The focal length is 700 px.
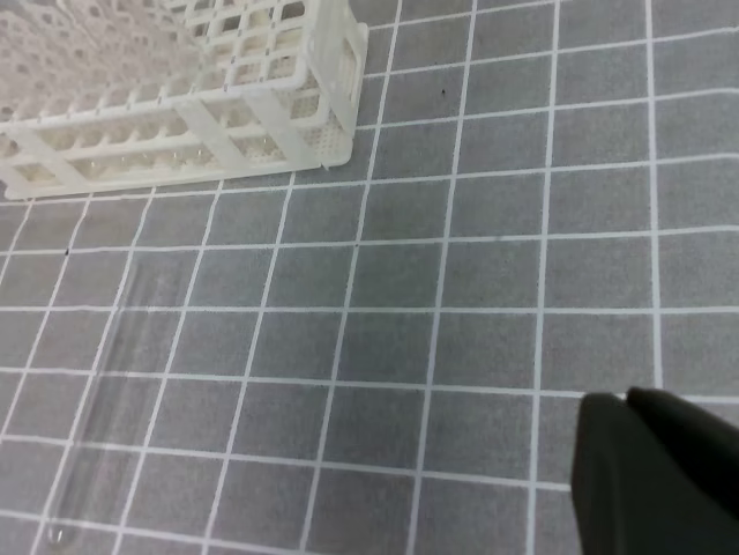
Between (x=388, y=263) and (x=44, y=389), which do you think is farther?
(x=44, y=389)

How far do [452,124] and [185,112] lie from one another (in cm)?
14.1

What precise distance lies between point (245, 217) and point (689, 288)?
232 mm

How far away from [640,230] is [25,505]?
0.33 metres

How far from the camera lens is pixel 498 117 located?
37.4 centimetres

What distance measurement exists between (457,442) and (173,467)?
14.0 cm

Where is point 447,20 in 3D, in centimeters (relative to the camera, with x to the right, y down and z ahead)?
(5.3, -16.3, 41.8)

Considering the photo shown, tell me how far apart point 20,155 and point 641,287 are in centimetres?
35.8

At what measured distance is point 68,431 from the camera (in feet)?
1.22

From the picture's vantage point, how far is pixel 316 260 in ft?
1.22

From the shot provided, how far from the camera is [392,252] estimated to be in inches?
14.10

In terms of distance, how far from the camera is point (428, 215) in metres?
0.36

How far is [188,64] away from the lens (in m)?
0.37

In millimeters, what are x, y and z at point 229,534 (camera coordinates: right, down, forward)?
(-58, 107, 318)

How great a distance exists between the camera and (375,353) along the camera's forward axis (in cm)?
33.6

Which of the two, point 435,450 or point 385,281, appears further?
point 385,281

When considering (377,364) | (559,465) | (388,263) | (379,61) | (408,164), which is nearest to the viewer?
(559,465)

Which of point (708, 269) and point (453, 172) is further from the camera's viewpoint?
point (453, 172)

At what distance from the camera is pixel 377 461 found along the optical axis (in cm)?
31.2

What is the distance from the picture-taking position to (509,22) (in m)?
0.40

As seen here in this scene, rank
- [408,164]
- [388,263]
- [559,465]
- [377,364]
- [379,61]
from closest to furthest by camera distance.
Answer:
[559,465], [377,364], [388,263], [408,164], [379,61]

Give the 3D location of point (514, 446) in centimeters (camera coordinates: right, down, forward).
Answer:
(6.6, 6.3, 29.6)

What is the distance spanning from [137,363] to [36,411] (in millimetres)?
63
